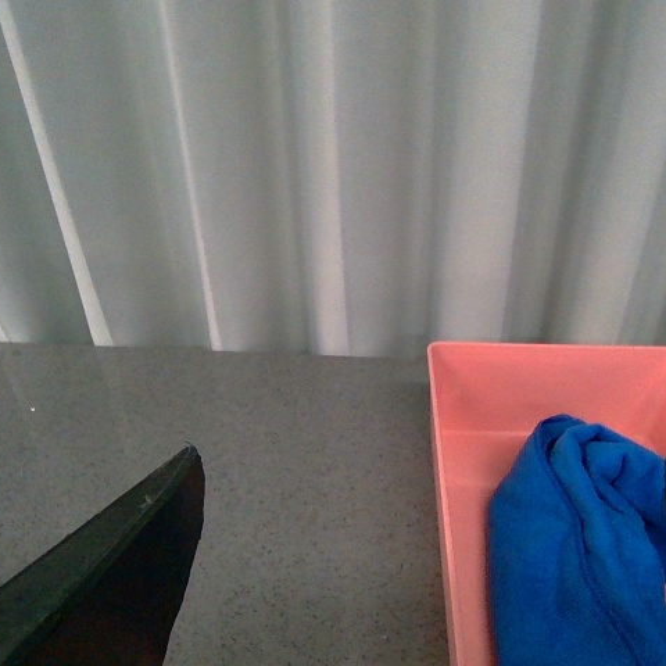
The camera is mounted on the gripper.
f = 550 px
the blue towel at x=582, y=541 offset left or right of the gripper (millimetres)	127 right
remaining stroke from the jaw tips to the blue towel at x=582, y=541 (millimetres)	175
the blue towel at x=582, y=541 vertical misalignment, end effector frame (millimetres)	231 down
